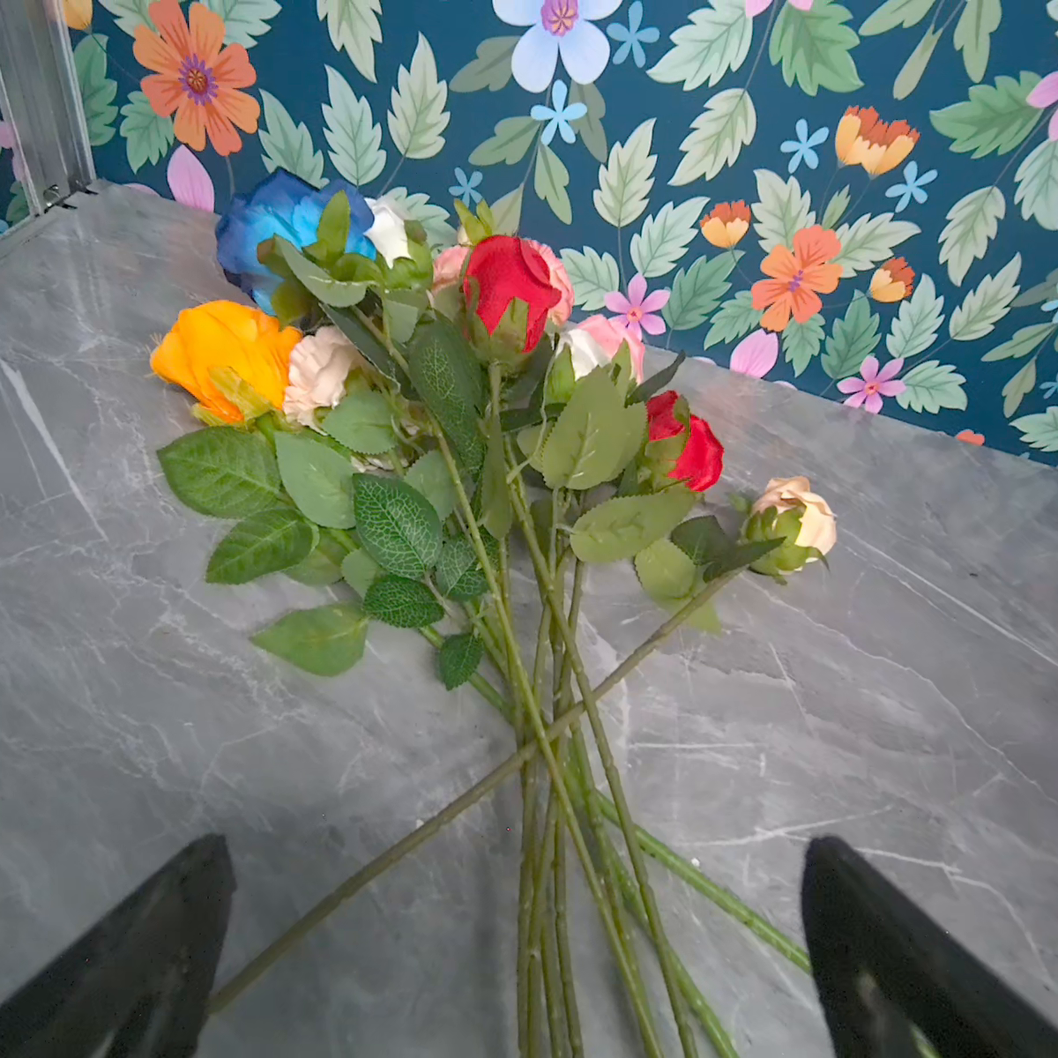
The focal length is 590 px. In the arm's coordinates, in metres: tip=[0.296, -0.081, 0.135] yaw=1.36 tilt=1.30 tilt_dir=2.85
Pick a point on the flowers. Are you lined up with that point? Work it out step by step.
Flowers: pixel (443, 393)
Going straight down, the gripper lands at: (412, 1026)
Offset right in the picture ~ -0.026 m (as if seen from straight overhead; perspective puts the point's pixel right of the landing spot)
Offset up in the picture ~ 0.207 m
Picture right, in the arm's axes = (cos(yaw), sin(yaw)) = (cos(1.36), sin(1.36)) = (0.209, 0.978)
Picture up, in the arm's axes = (-sin(yaw), cos(yaw)) = (-0.978, 0.209)
Move = offset right * picture right + offset up * picture up = -0.026 * (0.209, 0.978) + 0.207 * (-0.978, 0.209) = (-0.208, 0.018) m
New position = tip + move = (0.296, -0.081) + (-0.208, 0.018) = (0.088, -0.063) m
Length of the move = sqrt((-0.208)**2 + 0.018**2) = 0.209 m
Lined up (within 0.02 m)? 0.209 >= 0.02, so no
